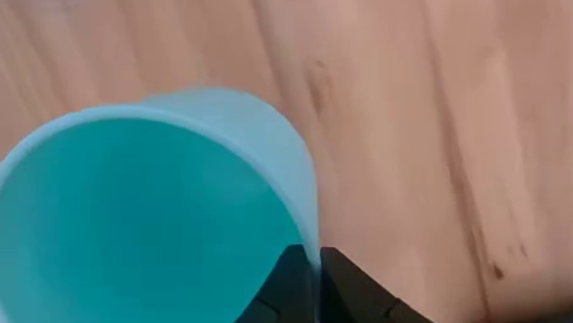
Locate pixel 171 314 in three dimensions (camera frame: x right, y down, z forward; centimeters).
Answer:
(-3.8, 5.0, 13.4)

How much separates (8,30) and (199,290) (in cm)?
21.8

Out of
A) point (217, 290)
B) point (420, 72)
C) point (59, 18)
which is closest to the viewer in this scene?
point (217, 290)

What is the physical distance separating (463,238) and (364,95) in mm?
137

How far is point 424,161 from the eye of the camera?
0.314 meters

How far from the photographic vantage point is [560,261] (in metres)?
0.328

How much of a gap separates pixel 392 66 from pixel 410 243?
136 millimetres

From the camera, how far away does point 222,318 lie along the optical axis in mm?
135

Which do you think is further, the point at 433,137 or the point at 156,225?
the point at 433,137

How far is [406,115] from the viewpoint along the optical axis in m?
0.308

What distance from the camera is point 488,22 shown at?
296mm

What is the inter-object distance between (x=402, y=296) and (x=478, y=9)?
222 mm

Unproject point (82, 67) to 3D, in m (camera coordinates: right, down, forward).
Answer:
(-0.126, -0.058, 0.261)

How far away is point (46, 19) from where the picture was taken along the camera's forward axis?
0.257m

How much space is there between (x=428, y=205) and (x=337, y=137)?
89 millimetres

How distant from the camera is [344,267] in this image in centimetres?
9.1

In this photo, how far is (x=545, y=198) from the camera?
0.319m

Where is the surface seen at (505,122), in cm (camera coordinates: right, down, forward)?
(16.1, -2.8, 30.9)

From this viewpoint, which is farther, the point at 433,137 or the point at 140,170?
the point at 433,137

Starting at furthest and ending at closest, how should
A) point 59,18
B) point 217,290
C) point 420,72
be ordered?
point 420,72 > point 59,18 > point 217,290

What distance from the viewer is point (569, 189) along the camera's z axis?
1.043ft

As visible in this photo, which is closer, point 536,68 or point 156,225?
point 156,225
